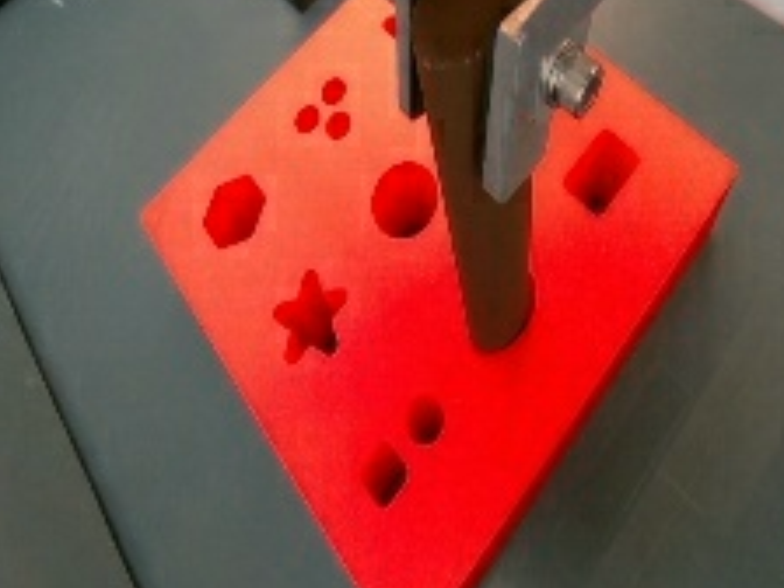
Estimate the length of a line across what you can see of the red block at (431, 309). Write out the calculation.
Physical size ~ 23.6 cm
Endpoints: (199, 155), (587, 413)
Apparent size = sqrt((587 - 199)**2 + (413 - 155)**2) = 466 px
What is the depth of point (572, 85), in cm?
10.9
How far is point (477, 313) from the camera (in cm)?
22.1
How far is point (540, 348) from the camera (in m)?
0.249
